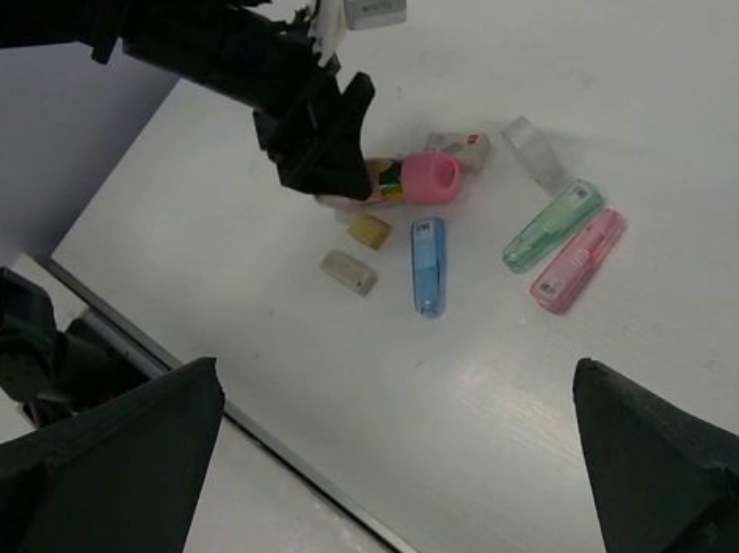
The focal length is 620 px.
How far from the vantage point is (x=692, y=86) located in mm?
441

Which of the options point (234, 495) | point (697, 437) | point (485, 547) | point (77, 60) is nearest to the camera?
point (697, 437)

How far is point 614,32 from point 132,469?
0.523 meters

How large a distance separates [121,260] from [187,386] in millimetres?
636

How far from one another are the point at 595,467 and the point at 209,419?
8.6cm

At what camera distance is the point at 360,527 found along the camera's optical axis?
0.424m

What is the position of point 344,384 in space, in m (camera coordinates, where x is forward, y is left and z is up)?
(0.485, 0.019, -0.085)

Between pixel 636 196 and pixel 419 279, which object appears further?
pixel 419 279

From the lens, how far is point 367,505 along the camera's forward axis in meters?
0.429

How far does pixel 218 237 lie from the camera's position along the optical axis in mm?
647

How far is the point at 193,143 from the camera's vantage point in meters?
0.748

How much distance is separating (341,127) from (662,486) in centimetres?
37.7

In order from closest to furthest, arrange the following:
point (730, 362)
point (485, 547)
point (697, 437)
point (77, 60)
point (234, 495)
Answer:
1. point (697, 437)
2. point (730, 362)
3. point (485, 547)
4. point (234, 495)
5. point (77, 60)

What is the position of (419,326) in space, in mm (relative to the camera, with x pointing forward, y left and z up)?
(473, -39, -39)

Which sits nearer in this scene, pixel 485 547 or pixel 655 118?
pixel 485 547

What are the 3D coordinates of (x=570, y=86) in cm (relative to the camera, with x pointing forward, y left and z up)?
(50.0, -16.6, 15.7)

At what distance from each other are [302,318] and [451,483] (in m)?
0.202

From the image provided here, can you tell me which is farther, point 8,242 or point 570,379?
point 8,242

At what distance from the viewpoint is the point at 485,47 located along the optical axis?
570mm

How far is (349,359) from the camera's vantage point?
0.494 metres

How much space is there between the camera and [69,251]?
0.783 m

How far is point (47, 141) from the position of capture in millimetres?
799

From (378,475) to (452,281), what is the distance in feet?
0.508
